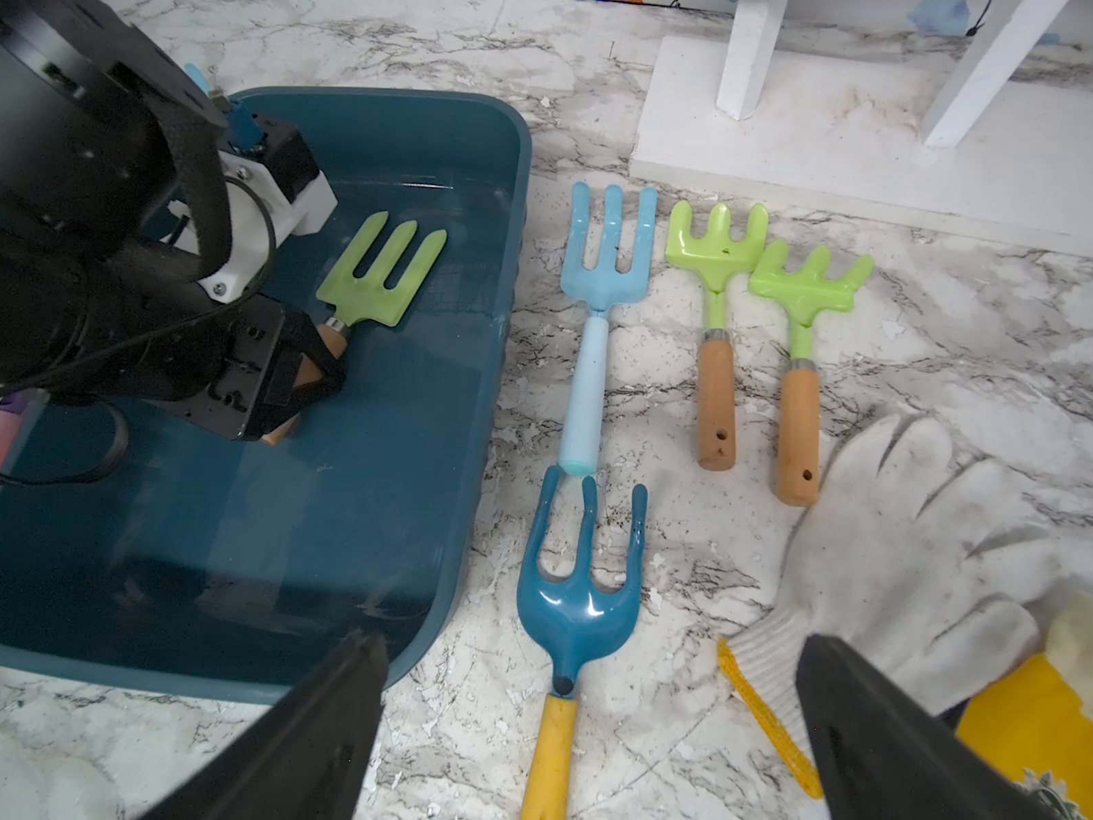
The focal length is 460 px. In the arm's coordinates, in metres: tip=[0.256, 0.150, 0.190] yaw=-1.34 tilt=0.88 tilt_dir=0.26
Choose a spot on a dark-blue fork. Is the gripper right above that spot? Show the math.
Dark-blue fork: pixel (576, 604)
Going straight down, the gripper lands at: (588, 643)
Gap right in the image ≈ -0.007 m
Gap up in the image ≈ 0.018 m
Image right, in the arm's axes = (cos(yaw), sin(yaw)) = (cos(-1.34), sin(-1.34)) = (0.229, -0.973)
Image up, in the arm's axes = (-sin(yaw), cos(yaw)) = (0.973, 0.229)
Move = gap right × image right + gap up × image up = -0.007 × (0.229, -0.973) + 0.018 × (0.973, 0.229) = (0.016, 0.011) m
Goal = tip + move = (0.256, 0.150) + (0.016, 0.011) = (0.272, 0.161) m
Length of the move = √(0.016² + 0.011²) = 0.019 m
Lined up (within 0.02 m)? 0.019 < 0.02, so yes
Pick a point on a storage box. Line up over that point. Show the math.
Storage box: pixel (239, 540)
Going straight down, the gripper lands at: (588, 643)
Gap right in the image ≈ -0.214 m
Gap up in the image ≈ 0.049 m
Image right, in the arm's axes = (cos(yaw), sin(yaw)) = (cos(-1.34), sin(-1.34)) = (0.229, -0.973)
Image up, in the arm's axes = (-sin(yaw), cos(yaw)) = (0.973, 0.229)
Move = gap right × image right + gap up × image up = -0.214 × (0.229, -0.973) + 0.049 × (0.973, 0.229) = (-0.001, 0.219) m
Goal = tip + move = (0.256, 0.150) + (-0.001, 0.219) = (0.255, 0.369) m
Length of the move = √((-0.001)² + 0.219²) = 0.219 m
Lined up already (within 0.02 m)? 0.219 ≥ 0.02, so no
